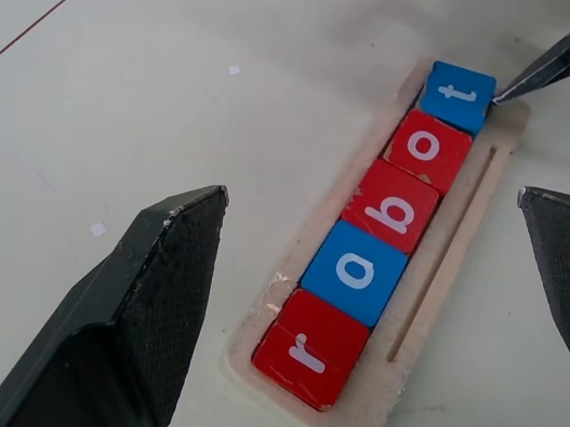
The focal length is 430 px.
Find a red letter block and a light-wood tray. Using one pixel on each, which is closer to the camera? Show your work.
Red letter block: pixel (392, 205), depth ≈ 16.8 cm
Light-wood tray: pixel (374, 387), depth ≈ 14.4 cm
Comparison: 14.4 < 16.8
Closer to the camera: light-wood tray
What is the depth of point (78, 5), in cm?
21.0
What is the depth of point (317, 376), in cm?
14.0
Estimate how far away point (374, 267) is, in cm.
15.7
